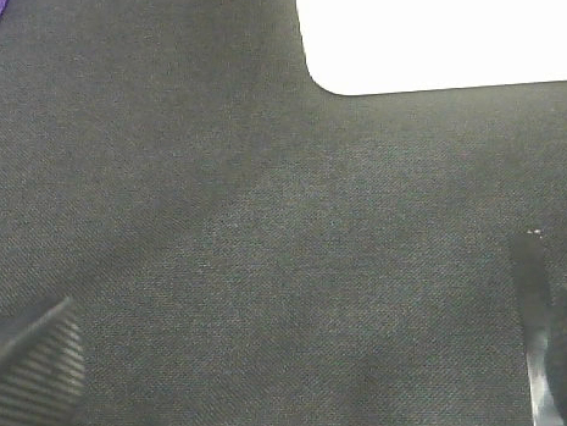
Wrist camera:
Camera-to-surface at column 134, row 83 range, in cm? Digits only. 44.4
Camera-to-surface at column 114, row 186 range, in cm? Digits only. 39.1
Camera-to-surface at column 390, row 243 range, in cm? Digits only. 35.9
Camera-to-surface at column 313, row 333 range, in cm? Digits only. 32.9
